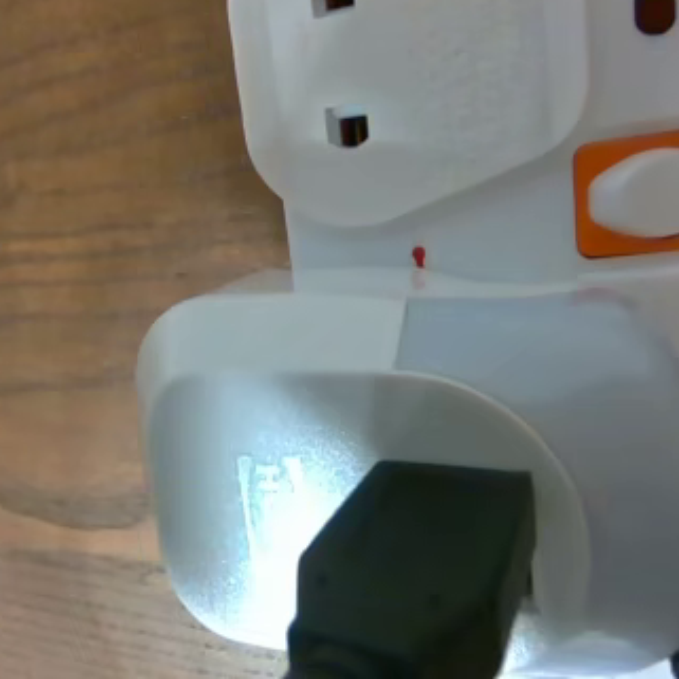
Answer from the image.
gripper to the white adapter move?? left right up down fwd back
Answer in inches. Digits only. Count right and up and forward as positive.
1.2, 2.4, 0.9
